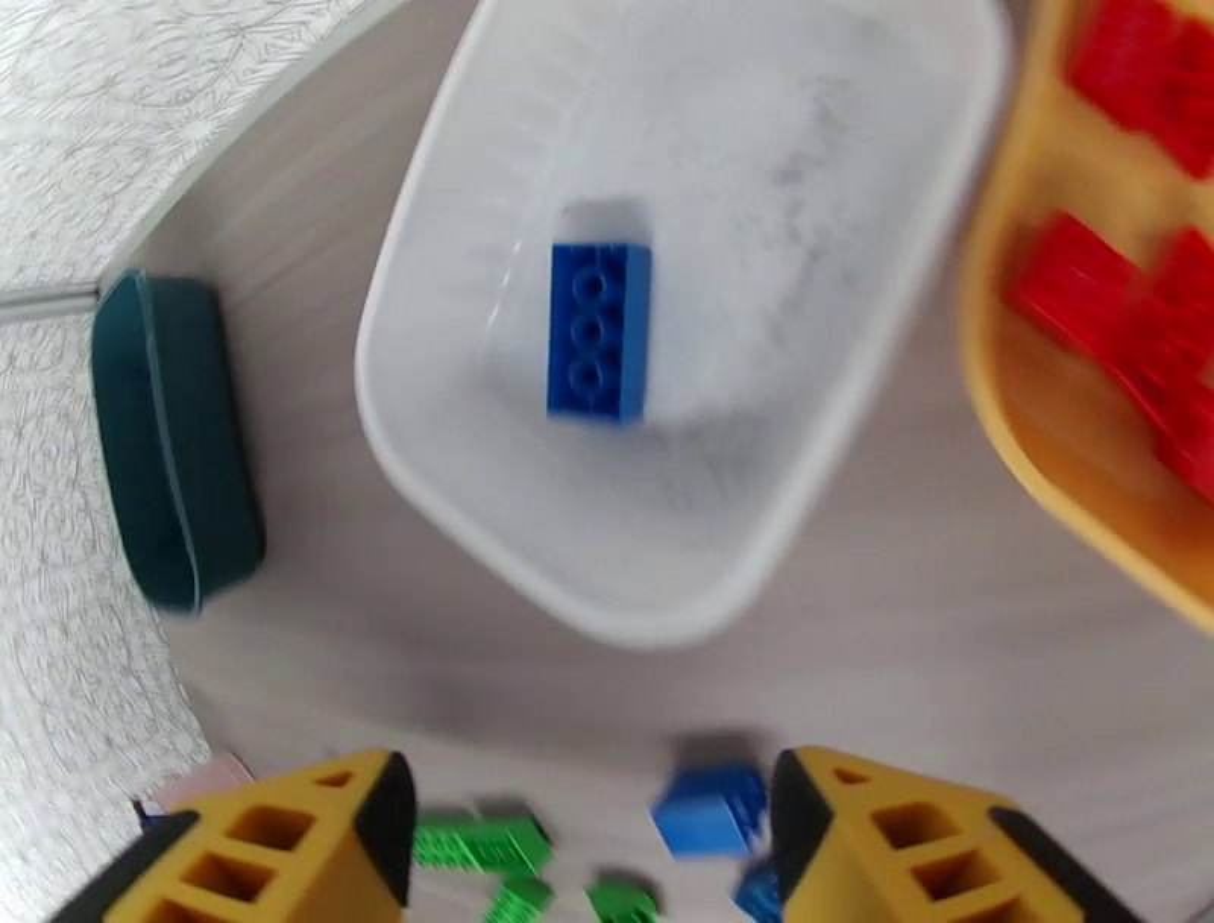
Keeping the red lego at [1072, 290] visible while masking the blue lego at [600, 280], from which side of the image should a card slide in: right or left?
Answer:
left
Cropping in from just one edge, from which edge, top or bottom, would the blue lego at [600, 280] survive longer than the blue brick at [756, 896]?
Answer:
bottom
